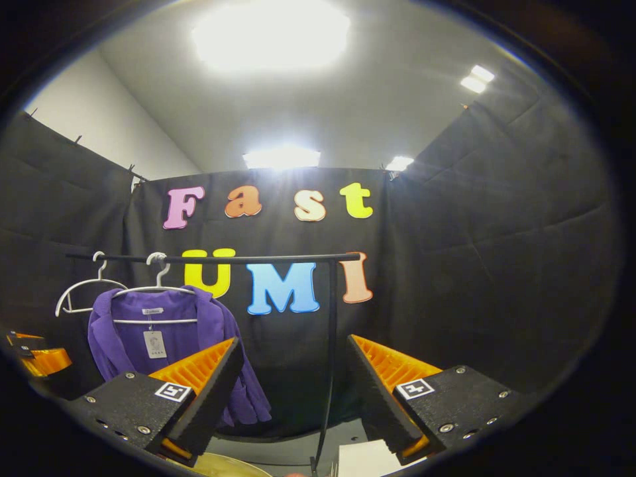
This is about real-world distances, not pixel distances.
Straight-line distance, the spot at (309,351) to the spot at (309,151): 2741 mm.
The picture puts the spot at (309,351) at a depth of 926 mm.
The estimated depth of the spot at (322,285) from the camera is 1054 mm.
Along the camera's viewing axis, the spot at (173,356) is 357 mm out.
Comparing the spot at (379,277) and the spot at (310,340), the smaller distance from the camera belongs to the spot at (310,340).
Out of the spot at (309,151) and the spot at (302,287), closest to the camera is the spot at (302,287).
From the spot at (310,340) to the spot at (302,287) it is 313 mm.
